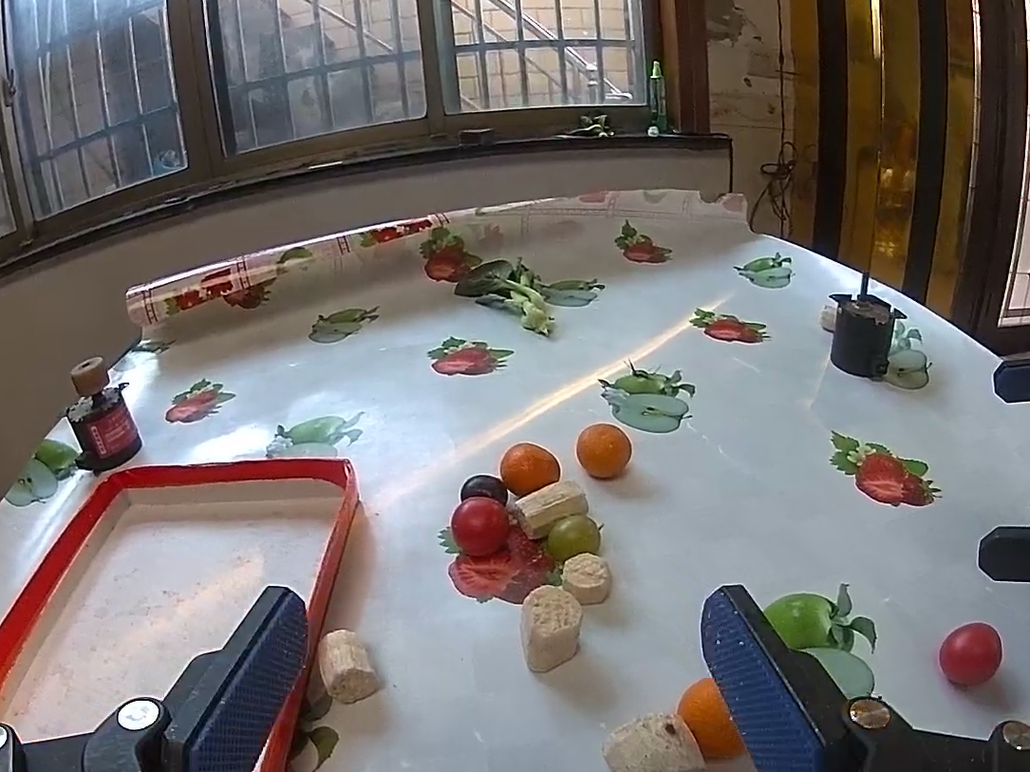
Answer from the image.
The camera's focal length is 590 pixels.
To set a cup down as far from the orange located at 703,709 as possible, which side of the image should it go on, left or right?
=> left
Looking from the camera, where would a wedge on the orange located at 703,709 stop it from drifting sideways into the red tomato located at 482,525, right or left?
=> left
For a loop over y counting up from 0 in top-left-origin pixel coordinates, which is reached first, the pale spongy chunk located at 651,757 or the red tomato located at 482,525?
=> the red tomato
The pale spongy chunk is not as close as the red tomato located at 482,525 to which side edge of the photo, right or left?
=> left
